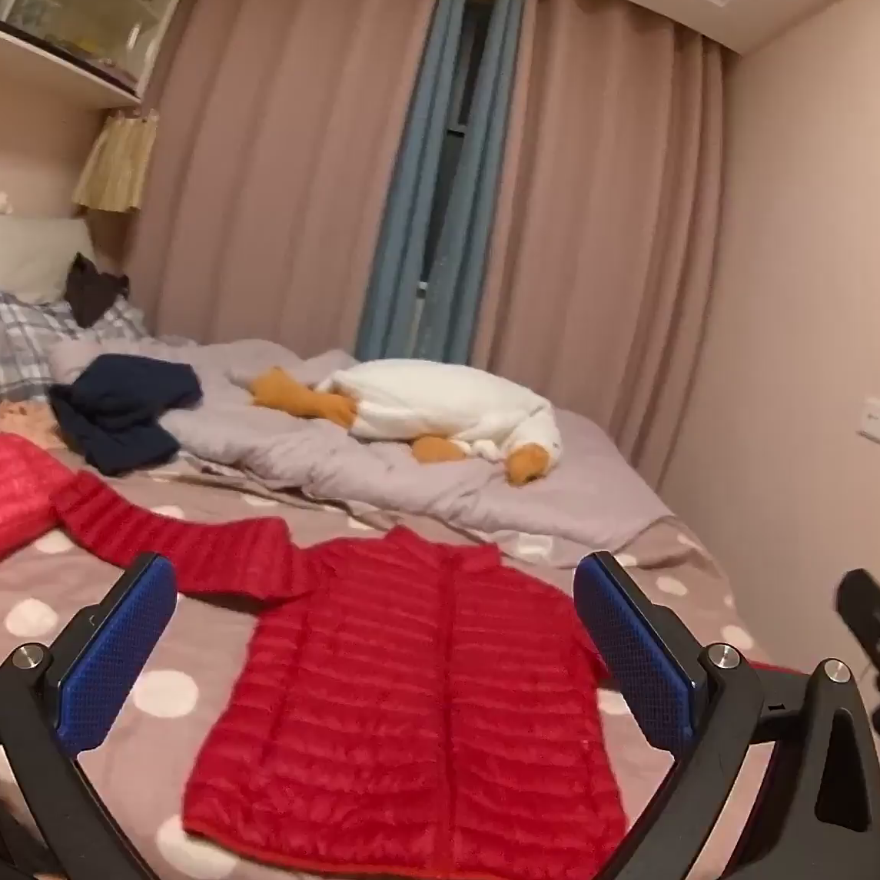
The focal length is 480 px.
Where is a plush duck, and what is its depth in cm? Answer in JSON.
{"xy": [450, 410], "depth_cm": 107.4}
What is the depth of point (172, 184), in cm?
161.8
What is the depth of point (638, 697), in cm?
7.6
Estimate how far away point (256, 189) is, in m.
1.617
